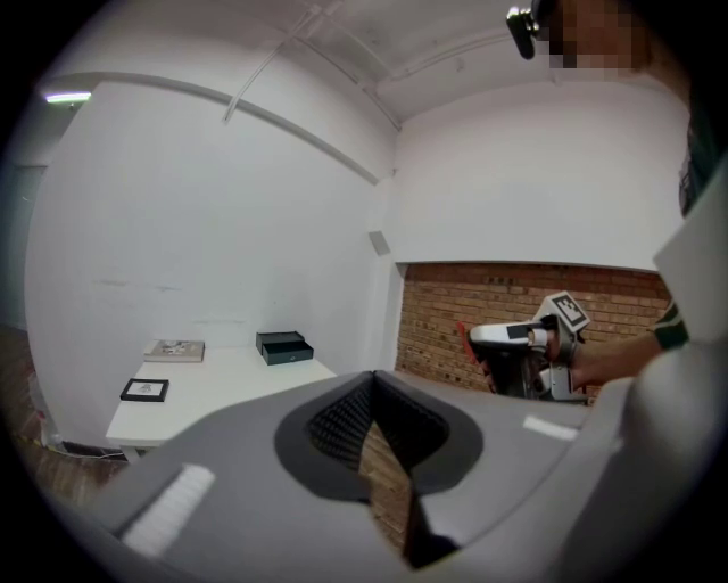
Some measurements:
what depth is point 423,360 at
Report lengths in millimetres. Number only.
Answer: 1325
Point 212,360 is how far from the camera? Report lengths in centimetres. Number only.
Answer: 57.7
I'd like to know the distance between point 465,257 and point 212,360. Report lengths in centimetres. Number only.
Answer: 152.1
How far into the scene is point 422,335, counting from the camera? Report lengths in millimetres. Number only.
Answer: 1361
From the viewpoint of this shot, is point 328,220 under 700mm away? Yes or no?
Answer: No
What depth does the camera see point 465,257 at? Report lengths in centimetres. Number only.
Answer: 104.4
